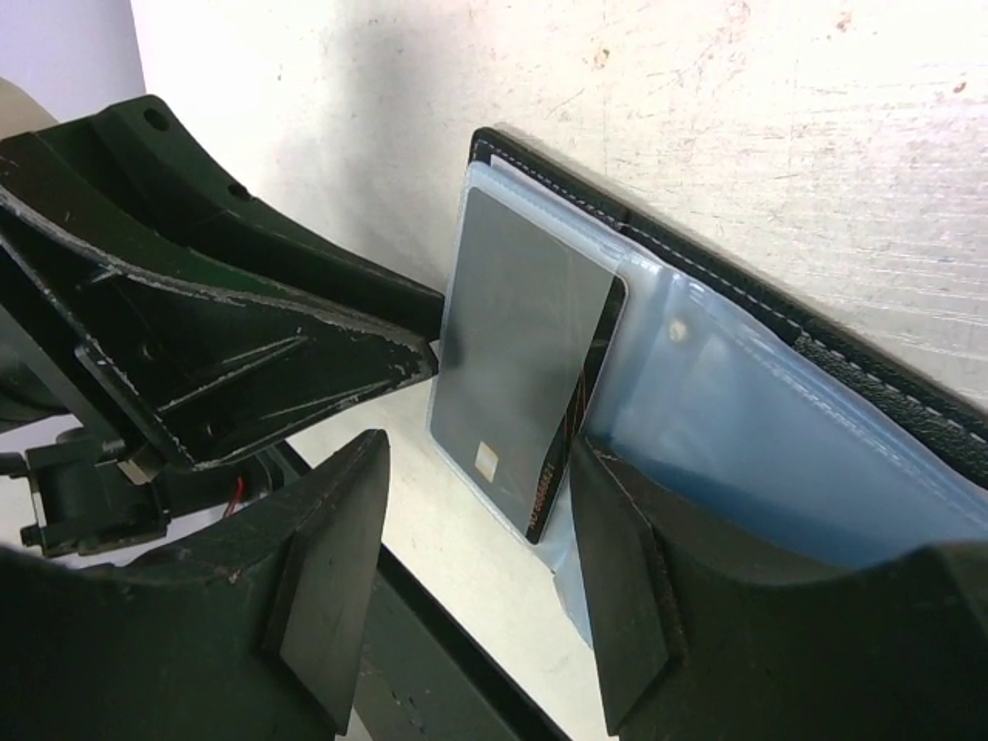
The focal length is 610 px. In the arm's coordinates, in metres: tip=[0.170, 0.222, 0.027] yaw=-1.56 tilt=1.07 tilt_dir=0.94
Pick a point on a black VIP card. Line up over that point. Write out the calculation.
Black VIP card: at (533, 312)
Going straight down, the gripper lands at: (536, 428)
Offset right in the picture ~ -0.001 m
Offset up in the picture ~ 0.031 m
Picture right, in the arm's axes = (cos(yaw), sin(yaw)) = (cos(-1.56), sin(-1.56)) = (0.011, -1.000)
Picture up, in the arm's axes = (-sin(yaw), cos(yaw)) = (1.000, 0.011)
Move = offset right * picture right + offset up * picture up = -0.001 * (0.011, -1.000) + 0.031 * (1.000, 0.011) = (0.031, 0.001) m
Target = tip + move = (0.170, 0.222) + (0.031, 0.001) = (0.201, 0.223) m
Length of the move = sqrt(0.031**2 + 0.001**2) = 0.031 m
Lined up before moving (within 0.02 m)? 0.031 >= 0.02, so no
